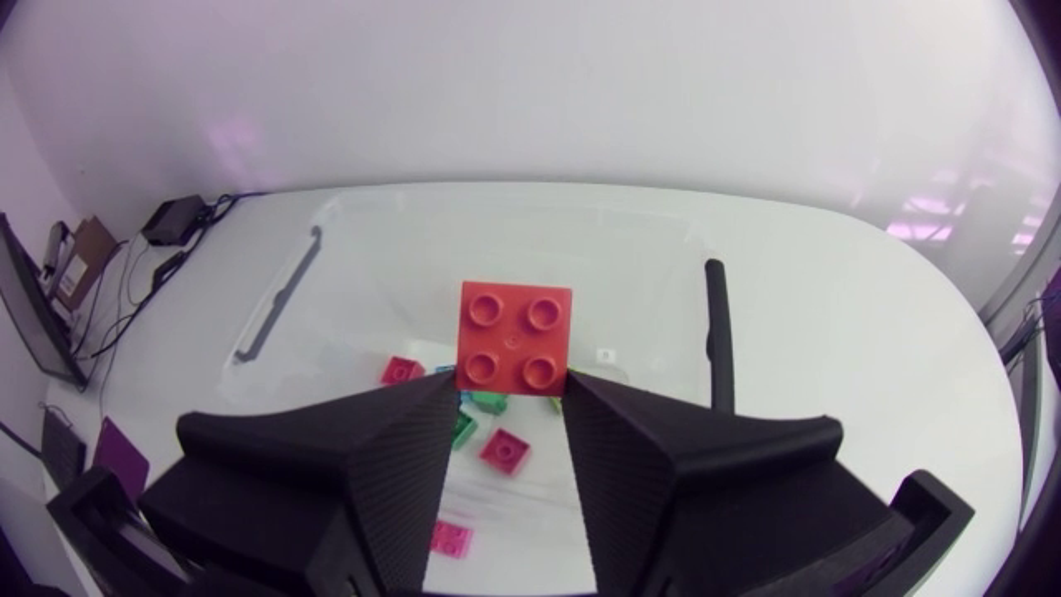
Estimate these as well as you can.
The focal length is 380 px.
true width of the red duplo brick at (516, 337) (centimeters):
3.1
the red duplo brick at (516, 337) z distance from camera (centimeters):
10.3
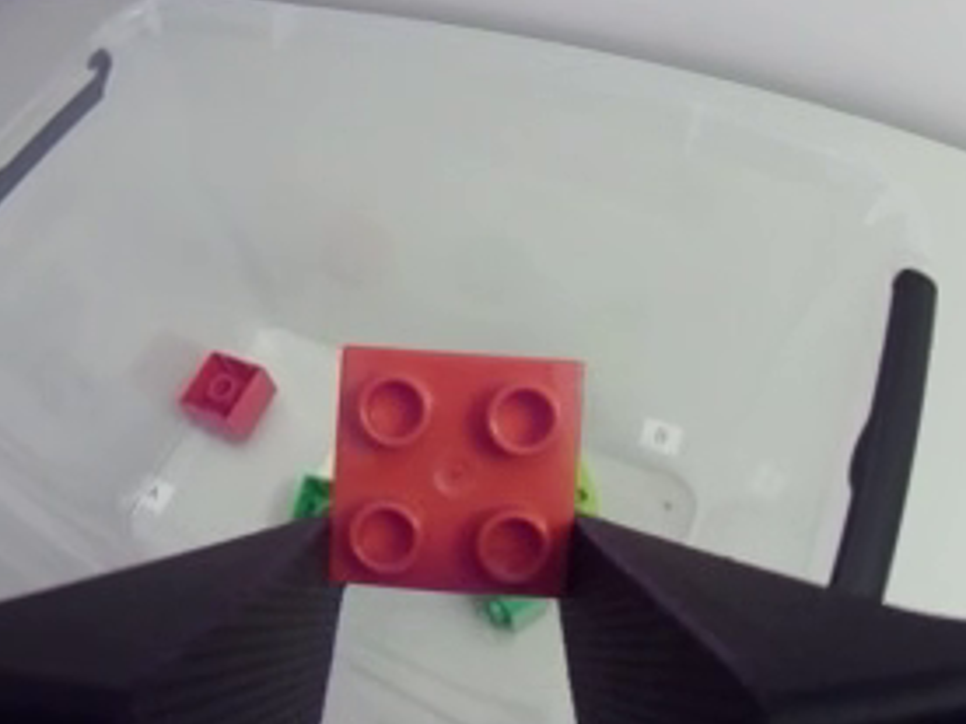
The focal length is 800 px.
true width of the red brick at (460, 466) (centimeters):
3.1
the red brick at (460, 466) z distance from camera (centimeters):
10.1
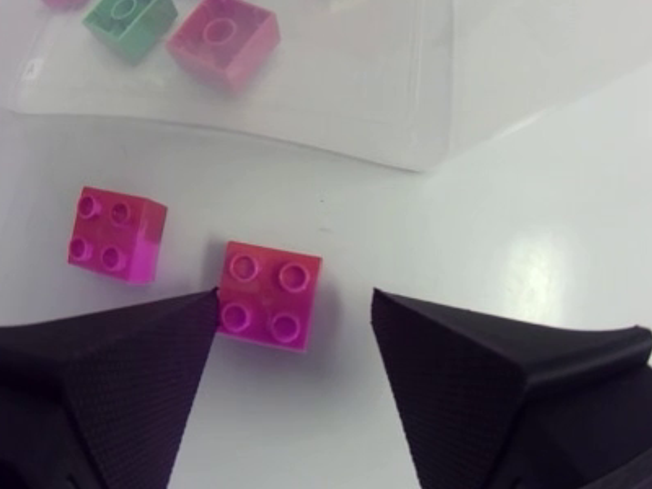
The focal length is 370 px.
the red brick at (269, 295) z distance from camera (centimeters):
11.5
